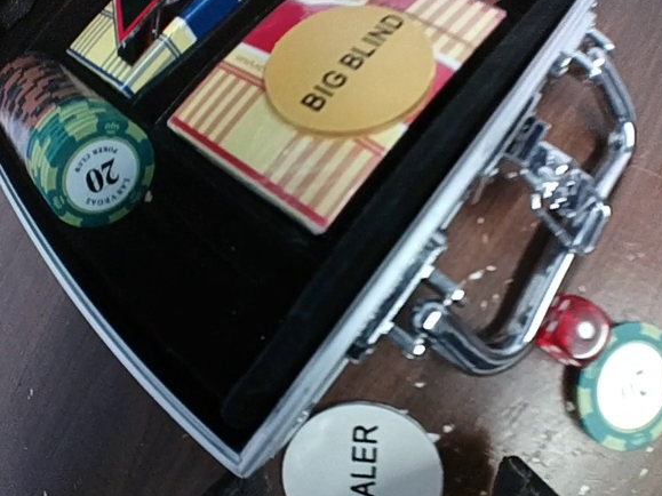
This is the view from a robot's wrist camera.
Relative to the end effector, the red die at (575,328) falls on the right.
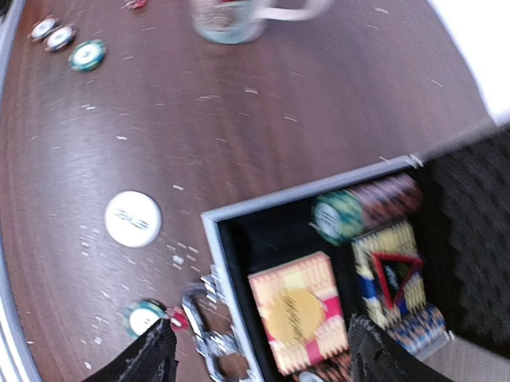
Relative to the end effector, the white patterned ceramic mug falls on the left.
